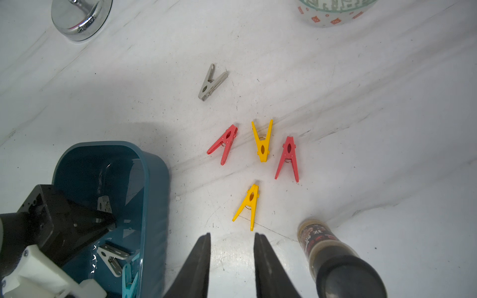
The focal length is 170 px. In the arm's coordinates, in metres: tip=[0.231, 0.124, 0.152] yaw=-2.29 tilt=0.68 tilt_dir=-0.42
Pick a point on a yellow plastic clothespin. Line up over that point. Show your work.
Yellow plastic clothespin: pixel (249, 204)
Spot straight below the gripper: (258, 208)
Error right in the image ≈ -0.010 m
Error up in the image ≈ 0.007 m
Image right, in the arm's axes = (cos(yaw), sin(yaw)) = (cos(-2.29), sin(-2.29)) = (-0.659, -0.752)
Image up, in the arm's axes = (-sin(yaw), cos(yaw)) = (0.752, -0.659)
Move = error right * image right + error up * image up = -0.010 * (-0.659, -0.752) + 0.007 * (0.752, -0.659) = (0.012, 0.003) m
New position = tip + move = (0.231, 0.124) + (0.012, 0.003) = (0.243, 0.127) m
Length of the move = sqrt(0.012^2 + 0.003^2) = 0.012 m
Lined up already (within 0.02 m)? 0.012 < 0.02, so yes
